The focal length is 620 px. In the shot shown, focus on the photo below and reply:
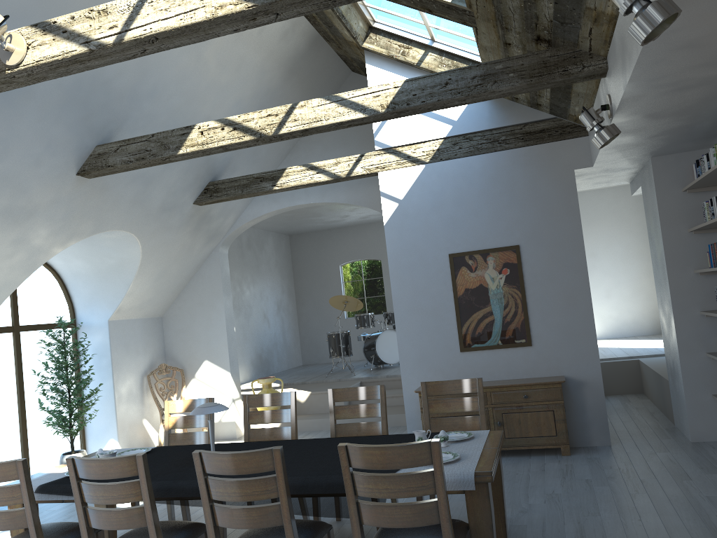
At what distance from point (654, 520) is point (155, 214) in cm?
570

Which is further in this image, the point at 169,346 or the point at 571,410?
the point at 169,346

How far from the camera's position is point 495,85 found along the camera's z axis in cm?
461

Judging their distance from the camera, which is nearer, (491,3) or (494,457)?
(494,457)

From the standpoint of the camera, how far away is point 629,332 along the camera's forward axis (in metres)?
12.0

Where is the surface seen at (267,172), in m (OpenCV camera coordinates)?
(-1.07, -1.13, 7.29)

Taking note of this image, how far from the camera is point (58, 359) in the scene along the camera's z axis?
7.16 metres

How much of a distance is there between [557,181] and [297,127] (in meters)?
2.86

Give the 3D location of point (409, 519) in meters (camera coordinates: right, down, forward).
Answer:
(0.22, 1.10, 2.73)

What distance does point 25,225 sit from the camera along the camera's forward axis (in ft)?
18.4

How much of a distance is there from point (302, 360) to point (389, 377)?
4.46 metres

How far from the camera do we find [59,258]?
7.64 meters

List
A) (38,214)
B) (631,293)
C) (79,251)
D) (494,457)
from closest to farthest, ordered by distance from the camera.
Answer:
(494,457)
(38,214)
(79,251)
(631,293)

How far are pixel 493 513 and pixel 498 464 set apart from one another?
2.24 ft

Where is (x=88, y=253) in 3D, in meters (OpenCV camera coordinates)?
(-3.26, -0.18, 7.51)

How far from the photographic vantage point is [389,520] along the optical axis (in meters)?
2.75

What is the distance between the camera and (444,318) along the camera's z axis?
21.7 feet

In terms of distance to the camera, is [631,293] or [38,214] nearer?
[38,214]

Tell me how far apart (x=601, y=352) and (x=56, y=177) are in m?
8.18

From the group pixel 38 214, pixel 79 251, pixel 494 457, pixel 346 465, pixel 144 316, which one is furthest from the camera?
pixel 144 316

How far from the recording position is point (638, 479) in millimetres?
4993

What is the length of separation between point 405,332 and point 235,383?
3212 millimetres

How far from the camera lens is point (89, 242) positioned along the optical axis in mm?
7219
